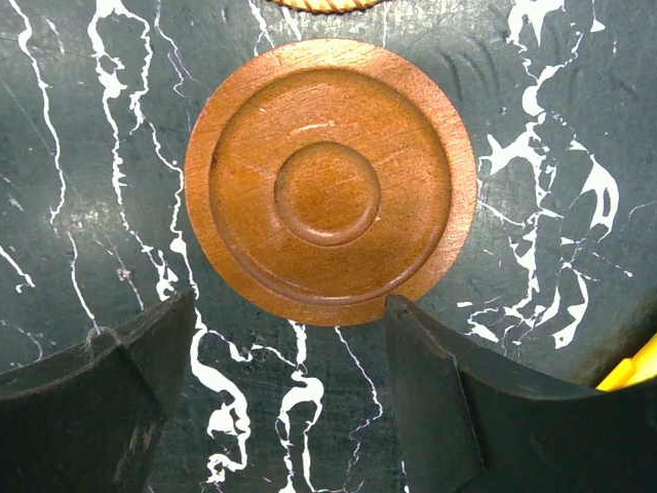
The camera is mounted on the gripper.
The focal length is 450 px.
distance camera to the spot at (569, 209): 17.2 centimeters
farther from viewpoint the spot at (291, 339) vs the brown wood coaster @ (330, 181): the spot at (291, 339)
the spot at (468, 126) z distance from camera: 16.4 centimeters
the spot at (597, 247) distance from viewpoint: 17.6 centimeters
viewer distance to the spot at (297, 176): 16.9 centimeters
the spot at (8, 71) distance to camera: 17.0 centimeters
